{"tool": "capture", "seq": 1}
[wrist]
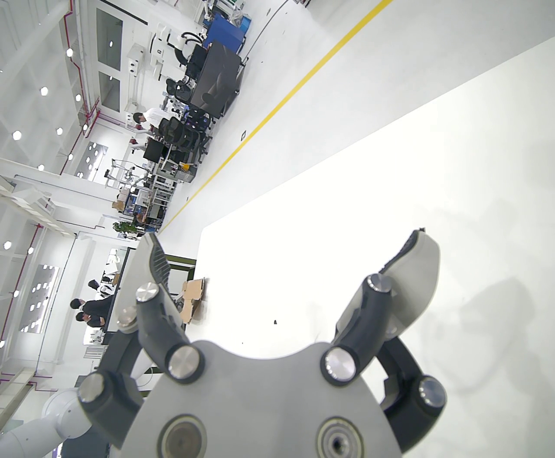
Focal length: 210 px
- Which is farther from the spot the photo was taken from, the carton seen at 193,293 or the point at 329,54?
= point at 329,54
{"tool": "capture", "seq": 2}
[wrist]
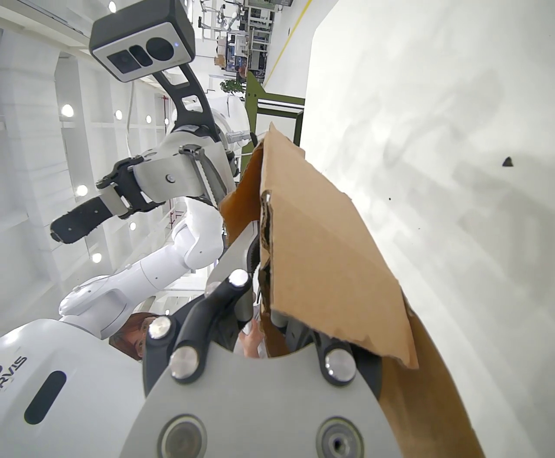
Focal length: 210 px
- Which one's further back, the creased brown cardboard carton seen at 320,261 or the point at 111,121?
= point at 111,121
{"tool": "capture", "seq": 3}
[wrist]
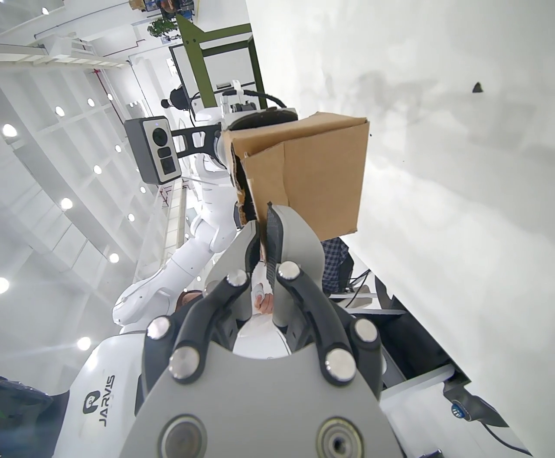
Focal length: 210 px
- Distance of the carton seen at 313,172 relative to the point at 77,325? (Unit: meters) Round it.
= 5.0
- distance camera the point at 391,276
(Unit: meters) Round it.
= 0.3
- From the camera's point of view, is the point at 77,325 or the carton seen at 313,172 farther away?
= point at 77,325
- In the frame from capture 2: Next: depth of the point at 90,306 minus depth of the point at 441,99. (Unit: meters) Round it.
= 0.2
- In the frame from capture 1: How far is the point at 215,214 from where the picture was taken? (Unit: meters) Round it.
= 2.3
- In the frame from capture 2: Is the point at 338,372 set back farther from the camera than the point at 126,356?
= Nope.
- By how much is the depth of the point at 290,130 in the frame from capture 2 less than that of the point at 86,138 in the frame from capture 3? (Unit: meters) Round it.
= 3.3
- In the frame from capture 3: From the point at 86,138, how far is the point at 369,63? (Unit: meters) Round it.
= 6.3
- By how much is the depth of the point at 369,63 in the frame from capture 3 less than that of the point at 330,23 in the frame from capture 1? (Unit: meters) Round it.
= 1.4
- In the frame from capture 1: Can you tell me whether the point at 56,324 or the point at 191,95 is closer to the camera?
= point at 191,95
